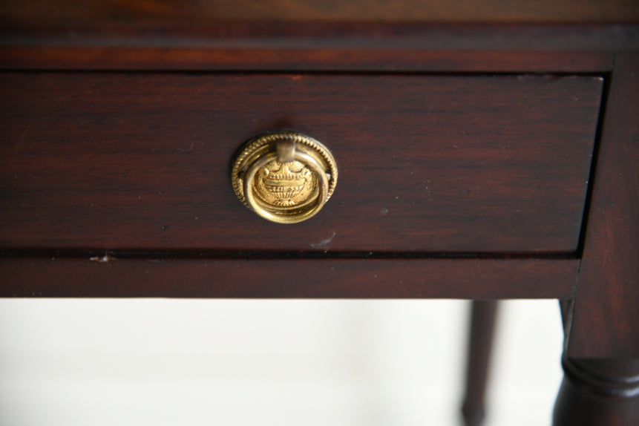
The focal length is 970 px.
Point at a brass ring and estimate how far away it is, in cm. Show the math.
Location: (284, 176)
Edges: (231, 172), (336, 180)
Apparent span = √((336 - 231)² + (180 - 172)²) = 105 px
True span ≈ 4.0 cm
Depth = focal length · true span / apparent span = 970 · 4.0 / 105 = 37.0 cm
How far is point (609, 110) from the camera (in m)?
0.359
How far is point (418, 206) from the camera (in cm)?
38.3
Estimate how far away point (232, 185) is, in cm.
37.5
